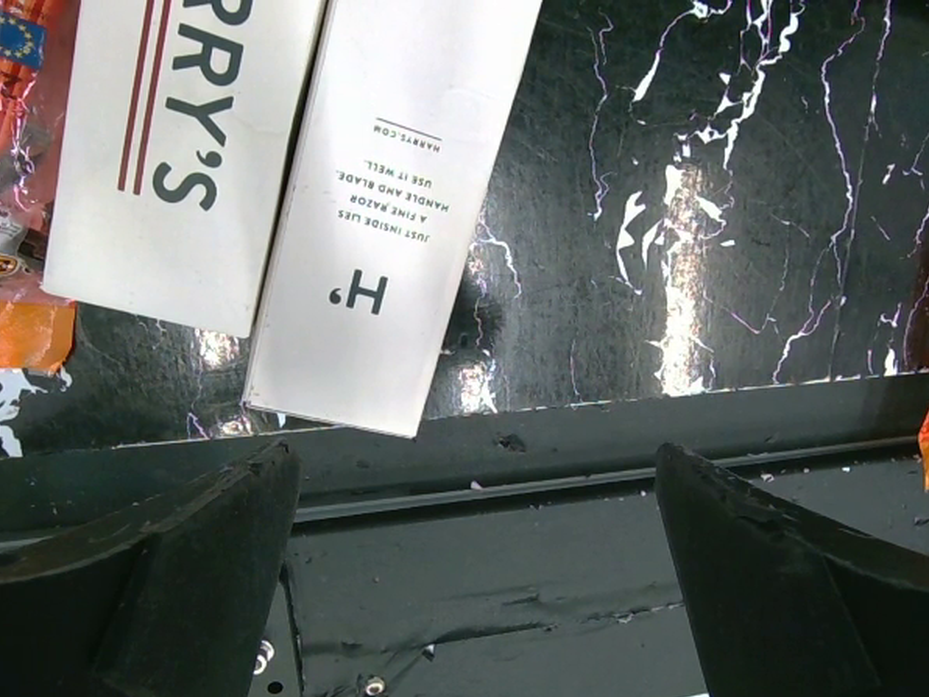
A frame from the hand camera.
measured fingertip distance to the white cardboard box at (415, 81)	0.11 m
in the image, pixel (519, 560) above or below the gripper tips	below
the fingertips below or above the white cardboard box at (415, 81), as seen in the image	below
